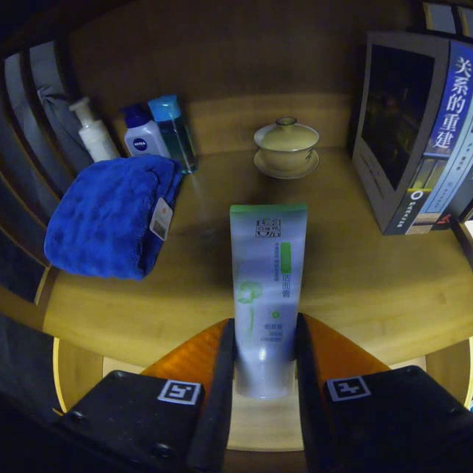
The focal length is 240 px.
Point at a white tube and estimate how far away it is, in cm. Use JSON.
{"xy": [260, 281], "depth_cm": 12.3}
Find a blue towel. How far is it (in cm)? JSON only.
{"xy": [100, 241], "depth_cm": 22.0}
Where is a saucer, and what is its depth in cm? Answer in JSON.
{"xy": [286, 175], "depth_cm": 32.8}
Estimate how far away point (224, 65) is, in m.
0.26
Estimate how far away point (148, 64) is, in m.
0.24
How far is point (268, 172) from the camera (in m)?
0.33
